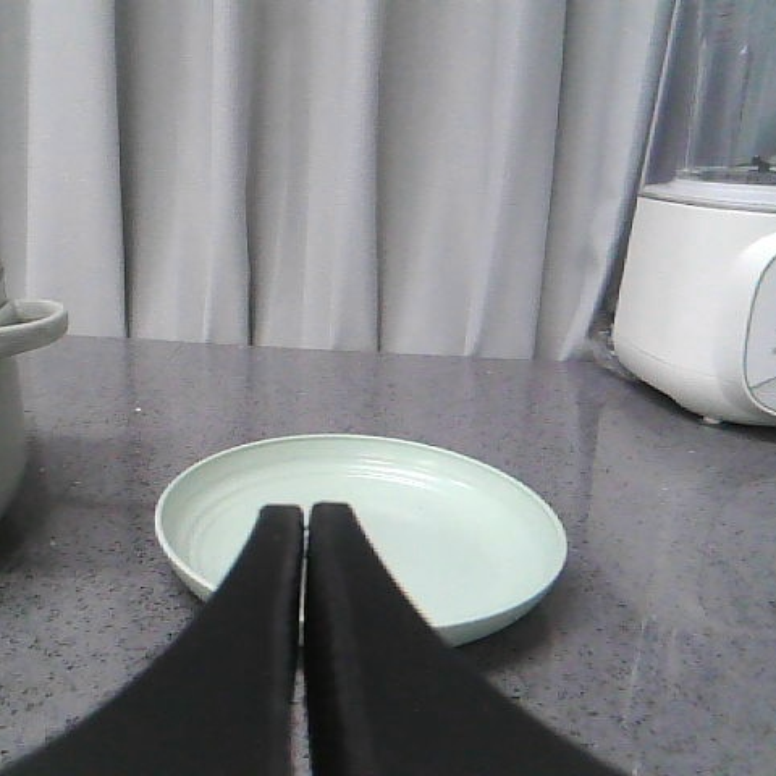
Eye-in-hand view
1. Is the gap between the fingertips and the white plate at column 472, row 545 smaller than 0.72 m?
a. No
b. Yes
b. Yes
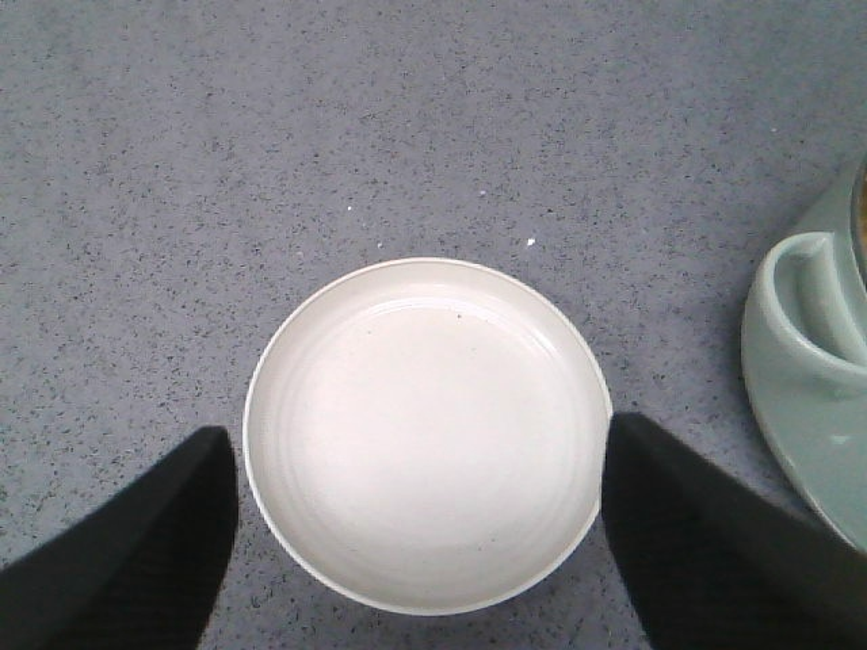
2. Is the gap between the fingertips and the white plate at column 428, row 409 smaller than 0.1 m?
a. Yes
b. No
b. No
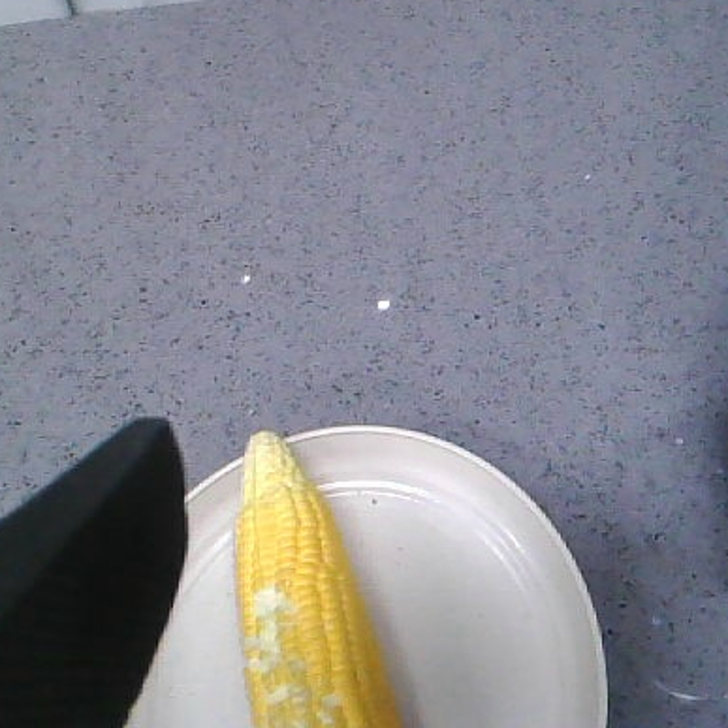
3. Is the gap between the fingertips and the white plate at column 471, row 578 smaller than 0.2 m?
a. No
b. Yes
a. No
